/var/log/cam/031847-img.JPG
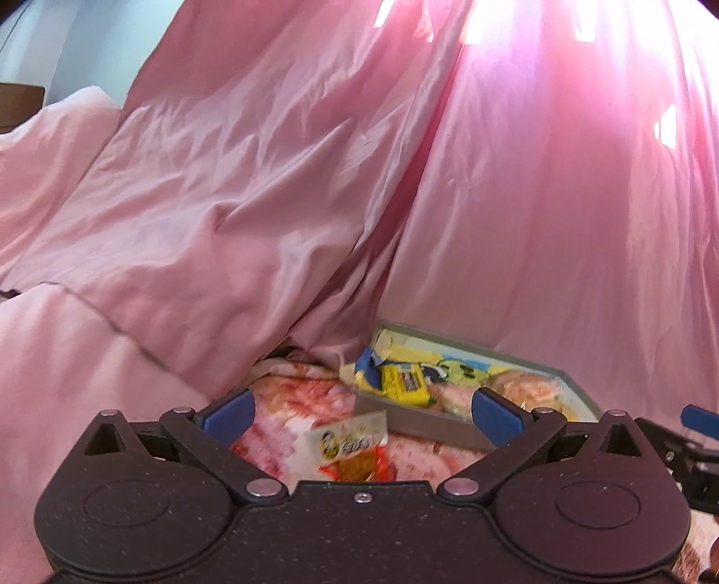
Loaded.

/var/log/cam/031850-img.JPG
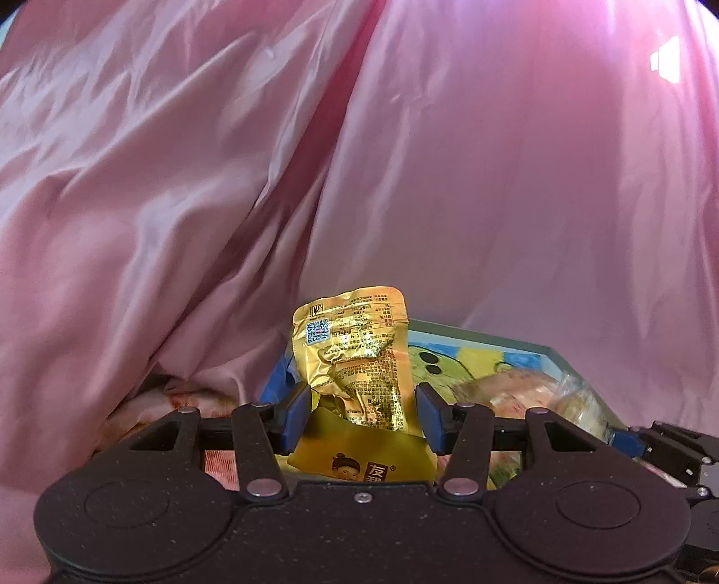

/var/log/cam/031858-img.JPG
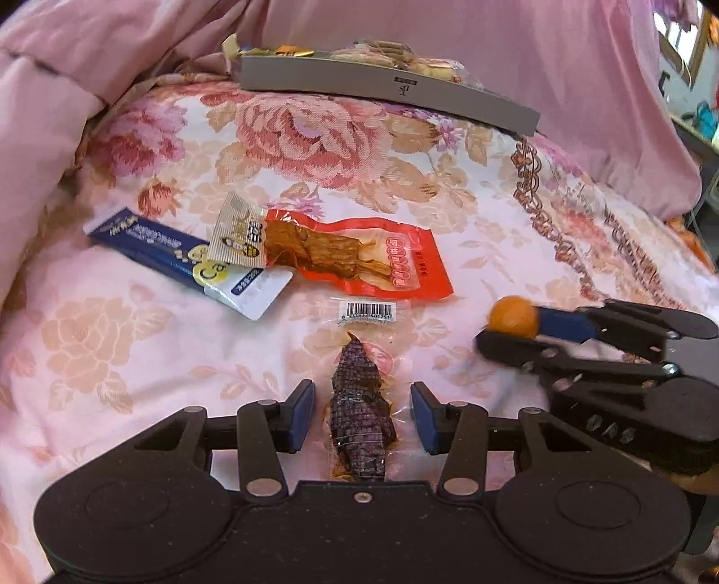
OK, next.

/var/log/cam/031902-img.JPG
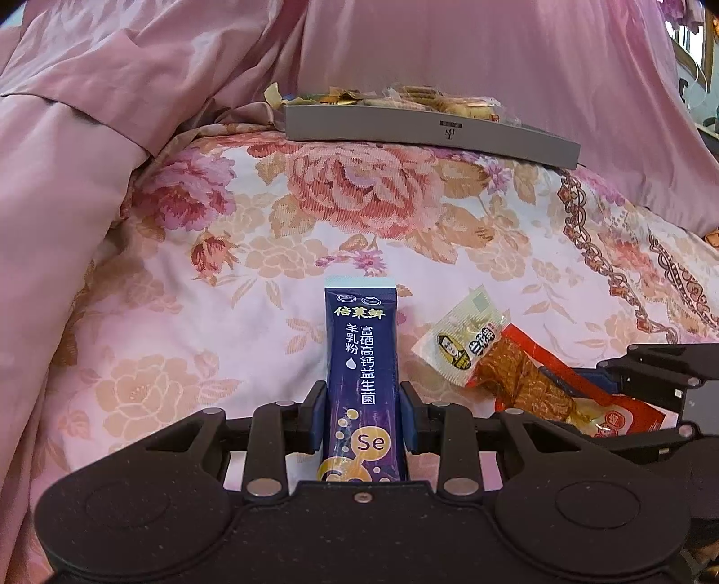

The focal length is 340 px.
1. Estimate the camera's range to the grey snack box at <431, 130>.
Roughly 29.6 centimetres.
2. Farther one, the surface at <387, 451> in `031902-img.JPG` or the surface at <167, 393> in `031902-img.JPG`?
The surface at <167, 393> in `031902-img.JPG`.
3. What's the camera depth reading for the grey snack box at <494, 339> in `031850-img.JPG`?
Roughly 42.4 centimetres.
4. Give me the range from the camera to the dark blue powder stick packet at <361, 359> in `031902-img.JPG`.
Roughly 14.8 centimetres.
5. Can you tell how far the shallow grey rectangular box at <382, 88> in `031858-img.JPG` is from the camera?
Roughly 28.1 centimetres.
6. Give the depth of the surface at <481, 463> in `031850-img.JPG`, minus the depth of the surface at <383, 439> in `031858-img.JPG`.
-5.5 centimetres.
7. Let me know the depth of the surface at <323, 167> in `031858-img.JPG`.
Roughly 28.5 centimetres.
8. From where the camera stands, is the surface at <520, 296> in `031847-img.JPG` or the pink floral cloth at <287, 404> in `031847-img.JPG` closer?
The pink floral cloth at <287, 404> in `031847-img.JPG`.
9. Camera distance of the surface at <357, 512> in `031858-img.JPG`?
Roughly 5.5 centimetres.
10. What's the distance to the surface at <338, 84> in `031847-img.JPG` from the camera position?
Roughly 44.8 centimetres.
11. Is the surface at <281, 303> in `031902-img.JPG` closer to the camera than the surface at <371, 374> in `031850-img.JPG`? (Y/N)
N.
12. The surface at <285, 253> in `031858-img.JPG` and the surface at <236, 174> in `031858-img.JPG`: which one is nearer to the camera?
The surface at <285, 253> in `031858-img.JPG`.
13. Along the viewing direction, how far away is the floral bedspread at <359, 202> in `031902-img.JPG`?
Roughly 29.5 centimetres.
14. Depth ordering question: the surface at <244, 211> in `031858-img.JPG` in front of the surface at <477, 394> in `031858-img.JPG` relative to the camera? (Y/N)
N.
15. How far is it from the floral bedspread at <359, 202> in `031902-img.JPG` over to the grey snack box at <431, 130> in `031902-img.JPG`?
Roughly 10.7 centimetres.
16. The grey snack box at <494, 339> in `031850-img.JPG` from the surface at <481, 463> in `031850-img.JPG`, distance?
Roughly 38.8 centimetres.
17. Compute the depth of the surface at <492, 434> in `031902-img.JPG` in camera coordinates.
Roughly 8.9 centimetres.
